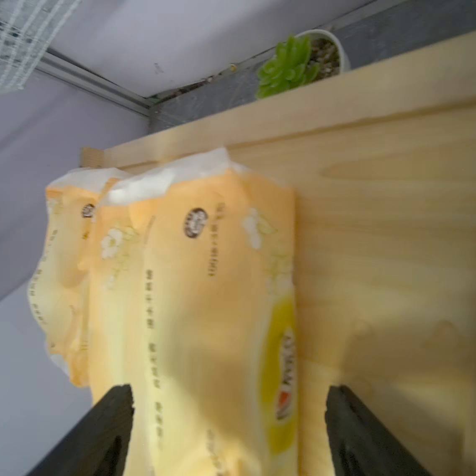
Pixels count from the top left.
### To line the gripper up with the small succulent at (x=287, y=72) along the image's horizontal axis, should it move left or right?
Right

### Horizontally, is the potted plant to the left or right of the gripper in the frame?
Right

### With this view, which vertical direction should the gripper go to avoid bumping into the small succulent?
Down

